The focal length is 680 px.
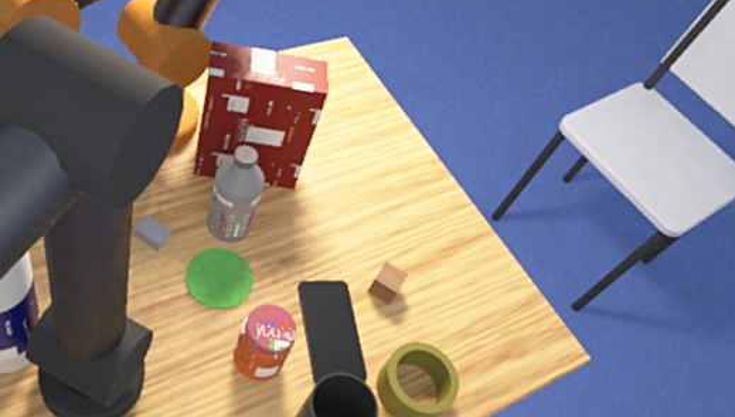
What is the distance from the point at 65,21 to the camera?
77.0 centimetres

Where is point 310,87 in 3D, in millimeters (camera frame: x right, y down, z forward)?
(-77, -162, 922)

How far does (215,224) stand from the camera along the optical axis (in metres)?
0.965

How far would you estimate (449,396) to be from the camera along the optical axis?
90.0 centimetres

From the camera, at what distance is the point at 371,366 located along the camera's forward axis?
0.944 m

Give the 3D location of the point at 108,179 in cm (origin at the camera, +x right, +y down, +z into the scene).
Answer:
(-16.4, -1.9, 41.8)

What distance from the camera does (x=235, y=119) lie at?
0.952 m

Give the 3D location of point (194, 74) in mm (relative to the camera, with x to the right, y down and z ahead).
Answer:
(-249, -193, 971)

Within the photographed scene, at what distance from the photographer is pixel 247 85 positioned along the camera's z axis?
90.3cm

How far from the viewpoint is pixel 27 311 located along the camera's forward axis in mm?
712

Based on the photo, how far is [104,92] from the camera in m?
0.414

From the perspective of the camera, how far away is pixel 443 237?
1.121 m
